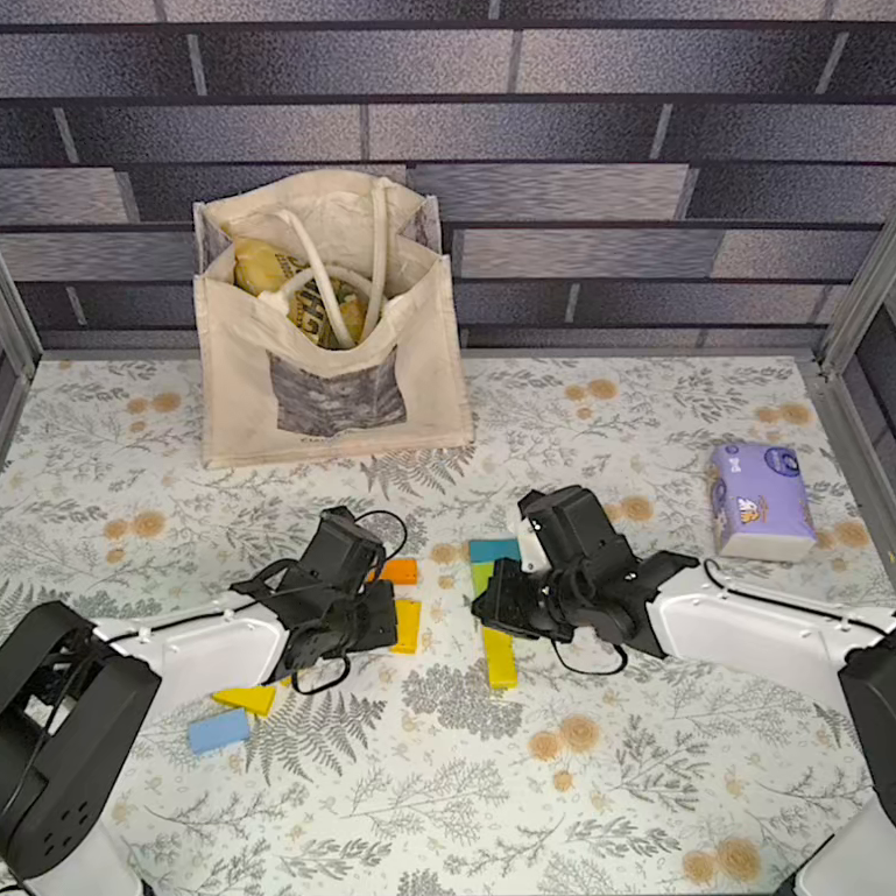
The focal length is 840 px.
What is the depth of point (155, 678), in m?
0.495
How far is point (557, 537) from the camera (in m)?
0.746
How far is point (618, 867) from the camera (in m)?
0.807
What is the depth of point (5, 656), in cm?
49.5
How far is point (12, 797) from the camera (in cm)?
46.0
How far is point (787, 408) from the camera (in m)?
1.180
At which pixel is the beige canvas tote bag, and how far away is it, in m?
(326, 302), 0.975 m
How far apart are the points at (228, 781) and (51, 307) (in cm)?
71.6
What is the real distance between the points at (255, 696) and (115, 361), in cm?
57.0
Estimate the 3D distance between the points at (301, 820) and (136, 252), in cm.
74.0
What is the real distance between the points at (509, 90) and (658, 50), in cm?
16.7
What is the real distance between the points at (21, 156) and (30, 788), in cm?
81.1
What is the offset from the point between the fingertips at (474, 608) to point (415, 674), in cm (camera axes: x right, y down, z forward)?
-6.4, 7.4, 1.0
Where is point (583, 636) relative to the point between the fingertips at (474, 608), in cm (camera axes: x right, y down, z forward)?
12.7, 4.0, 4.1
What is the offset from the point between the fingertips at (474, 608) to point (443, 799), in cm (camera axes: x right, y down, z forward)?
-3.9, 17.5, -7.3
